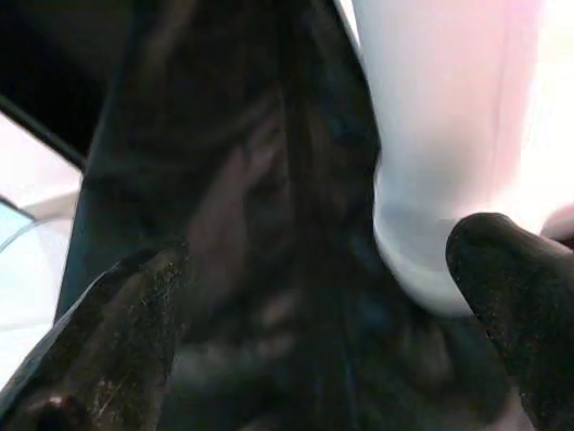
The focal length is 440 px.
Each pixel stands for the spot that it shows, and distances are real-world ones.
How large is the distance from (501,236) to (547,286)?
0.02 m

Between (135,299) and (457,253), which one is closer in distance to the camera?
(135,299)

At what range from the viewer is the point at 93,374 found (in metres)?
0.06

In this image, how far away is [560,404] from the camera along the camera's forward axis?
0.225ft

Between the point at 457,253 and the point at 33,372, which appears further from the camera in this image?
the point at 457,253

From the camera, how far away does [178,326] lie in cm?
9.2

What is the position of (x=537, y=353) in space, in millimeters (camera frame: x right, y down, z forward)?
(41, 22, 73)

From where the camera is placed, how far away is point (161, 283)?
0.08 meters

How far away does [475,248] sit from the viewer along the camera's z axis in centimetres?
9.4

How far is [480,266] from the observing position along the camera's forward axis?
0.09 metres

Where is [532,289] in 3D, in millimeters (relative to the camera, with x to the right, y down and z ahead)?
(41, 12, 74)

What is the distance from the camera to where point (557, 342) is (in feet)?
0.22

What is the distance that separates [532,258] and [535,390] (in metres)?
0.02

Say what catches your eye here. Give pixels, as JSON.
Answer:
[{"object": "white leg", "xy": [441, 104]}]

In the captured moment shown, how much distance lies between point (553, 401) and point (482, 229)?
0.04 meters

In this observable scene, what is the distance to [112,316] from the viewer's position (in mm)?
68
